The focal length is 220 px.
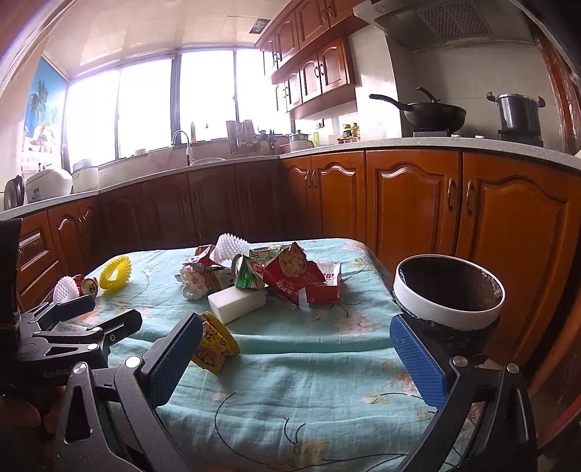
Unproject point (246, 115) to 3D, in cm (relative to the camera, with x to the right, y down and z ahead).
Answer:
(-46.3, -127.3, 181.7)

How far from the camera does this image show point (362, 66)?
3.045ft

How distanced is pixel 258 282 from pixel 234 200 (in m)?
1.29

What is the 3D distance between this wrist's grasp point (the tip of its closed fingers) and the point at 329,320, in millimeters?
168

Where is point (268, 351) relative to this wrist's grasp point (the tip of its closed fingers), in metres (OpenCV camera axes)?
(-0.031, 0.077, 0.100)

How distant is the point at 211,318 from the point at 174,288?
0.22m

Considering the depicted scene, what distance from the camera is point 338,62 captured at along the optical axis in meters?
1.03

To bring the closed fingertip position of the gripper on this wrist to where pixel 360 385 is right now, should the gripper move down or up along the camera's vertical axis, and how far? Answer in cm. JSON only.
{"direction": "down", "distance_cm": 9.3}

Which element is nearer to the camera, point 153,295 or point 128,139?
point 153,295

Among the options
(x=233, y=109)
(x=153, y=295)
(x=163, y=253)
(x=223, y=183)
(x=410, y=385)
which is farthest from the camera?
(x=233, y=109)

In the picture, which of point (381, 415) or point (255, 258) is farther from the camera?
point (255, 258)

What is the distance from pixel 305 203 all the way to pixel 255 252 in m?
1.02

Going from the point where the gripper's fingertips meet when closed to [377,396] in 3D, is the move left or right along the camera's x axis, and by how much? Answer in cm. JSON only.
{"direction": "right", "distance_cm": 7.5}

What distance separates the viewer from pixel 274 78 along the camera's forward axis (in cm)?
161.8

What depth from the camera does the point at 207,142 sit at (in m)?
1.62

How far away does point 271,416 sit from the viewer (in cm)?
15.4

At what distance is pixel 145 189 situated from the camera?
120.6 cm

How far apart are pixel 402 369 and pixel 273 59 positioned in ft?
7.24

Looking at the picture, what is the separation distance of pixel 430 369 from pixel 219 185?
153.4 centimetres

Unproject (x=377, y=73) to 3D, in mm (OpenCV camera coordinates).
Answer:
(450, -951, 869)

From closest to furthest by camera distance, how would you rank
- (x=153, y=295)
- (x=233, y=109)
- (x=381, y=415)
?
(x=381, y=415) < (x=153, y=295) < (x=233, y=109)

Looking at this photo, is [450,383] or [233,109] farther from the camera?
[233,109]

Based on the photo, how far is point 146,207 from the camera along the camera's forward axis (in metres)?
1.24

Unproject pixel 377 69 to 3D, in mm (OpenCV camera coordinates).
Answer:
(446, -973, 856)

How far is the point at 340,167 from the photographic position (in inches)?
39.58

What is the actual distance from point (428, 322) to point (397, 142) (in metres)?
0.68

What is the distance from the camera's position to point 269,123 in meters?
1.93
